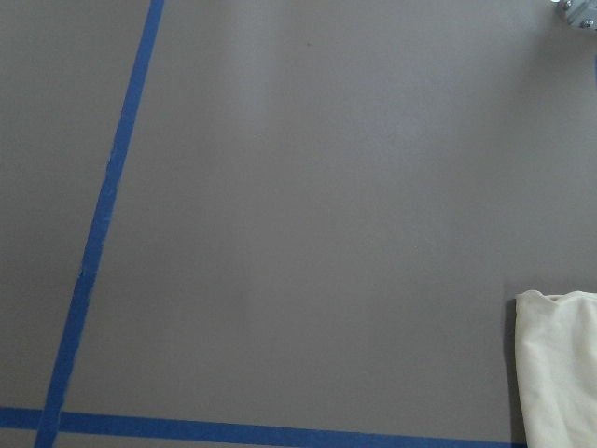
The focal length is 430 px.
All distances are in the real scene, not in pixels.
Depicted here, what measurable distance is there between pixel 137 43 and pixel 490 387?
1.103 ft

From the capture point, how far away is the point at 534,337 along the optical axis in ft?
0.96

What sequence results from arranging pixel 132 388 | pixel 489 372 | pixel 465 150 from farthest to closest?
pixel 465 150, pixel 489 372, pixel 132 388

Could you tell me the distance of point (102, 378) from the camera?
0.24 meters

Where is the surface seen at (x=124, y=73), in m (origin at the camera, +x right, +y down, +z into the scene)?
(-0.120, -0.106, 0.299)

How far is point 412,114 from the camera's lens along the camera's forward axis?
1.116ft

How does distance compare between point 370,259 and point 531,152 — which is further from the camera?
point 531,152

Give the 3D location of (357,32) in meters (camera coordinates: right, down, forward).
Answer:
(0.048, -0.159, 0.355)

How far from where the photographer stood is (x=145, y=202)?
0.27 meters

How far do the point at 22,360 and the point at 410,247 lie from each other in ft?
0.80

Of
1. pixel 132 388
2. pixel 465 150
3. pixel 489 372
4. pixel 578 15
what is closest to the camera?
pixel 132 388

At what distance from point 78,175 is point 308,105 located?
16.4 centimetres

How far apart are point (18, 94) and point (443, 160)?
0.30 meters

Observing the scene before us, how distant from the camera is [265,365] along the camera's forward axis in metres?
0.26

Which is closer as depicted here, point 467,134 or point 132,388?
point 132,388

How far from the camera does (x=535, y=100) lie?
374 millimetres

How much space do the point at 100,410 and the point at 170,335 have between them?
0.05 meters

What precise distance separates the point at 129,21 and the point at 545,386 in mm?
382

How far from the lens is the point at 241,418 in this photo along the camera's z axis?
244mm

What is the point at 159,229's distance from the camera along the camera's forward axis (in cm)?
27.0

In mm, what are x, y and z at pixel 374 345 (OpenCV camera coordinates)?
(48, 75, 273)

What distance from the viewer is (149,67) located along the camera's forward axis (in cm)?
30.5

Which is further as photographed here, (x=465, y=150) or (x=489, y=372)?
(x=465, y=150)
